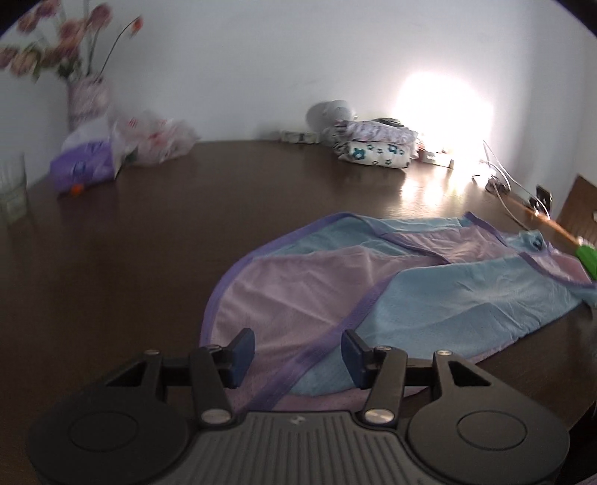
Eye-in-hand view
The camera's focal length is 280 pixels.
### How much is the distance from point [320, 253] to point [263, 282]?
A) 9 cm
B) 6 cm
B)

### Estimate the camera's range to point [145, 401].
A) 4 cm
B) 6 cm
B)

### How far do you reckon point [145, 401] is from point [348, 227]?
A) 26 cm
B) 12 cm
C) 6 cm
A)

